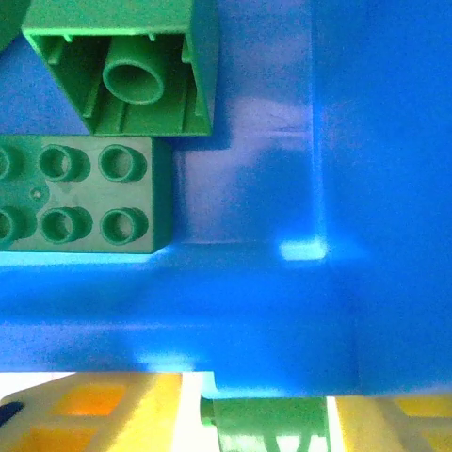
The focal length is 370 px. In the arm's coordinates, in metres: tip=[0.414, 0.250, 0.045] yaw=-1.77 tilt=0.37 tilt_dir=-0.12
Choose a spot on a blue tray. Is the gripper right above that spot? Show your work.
Blue tray: pixel (307, 245)
Going straight down, the gripper lands at: (259, 358)
Error right in the picture ≈ 0.013 m
Error up in the picture ≈ 0.026 m
Picture right, in the arm's axes = (cos(yaw), sin(yaw)) = (cos(-1.77), sin(-1.77)) = (-0.198, -0.980)
Picture up, in the arm's axes = (-sin(yaw), cos(yaw)) = (0.980, -0.198)
Move = error right × picture right + error up × picture up = 0.013 × (-0.198, -0.980) + 0.026 × (0.980, -0.198) = (0.023, -0.018) m
Target = tip + move = (0.414, 0.250) + (0.023, -0.018) = (0.437, 0.232) m
Distance to move = √(0.023² + (-0.018)²) = 0.029 m
Lined up (within 0.02 m)? 0.029 ≥ 0.02, so no
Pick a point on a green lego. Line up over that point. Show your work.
Green lego: pixel (33, 192)
Going straight down, the gripper lands at: (259, 358)
Error right in the picture ≈ -0.059 m
Error up in the picture ≈ 0.042 m
Picture right, in the arm's axes = (cos(yaw), sin(yaw)) = (cos(-1.77), sin(-1.77)) = (-0.198, -0.980)
Picture up, in the arm's axes = (-sin(yaw), cos(yaw)) = (0.980, -0.198)
Move = error right × picture right + error up × picture up = -0.059 × (-0.198, -0.980) + 0.042 × (0.980, -0.198) = (0.053, 0.050) m
Target = tip + move = (0.414, 0.250) + (0.053, 0.050) = (0.467, 0.300) m
Distance to move = √(0.053² + 0.050²) = 0.073 m
Lined up before moving (within 0.02 m)? 0.073 ≥ 0.02, so no
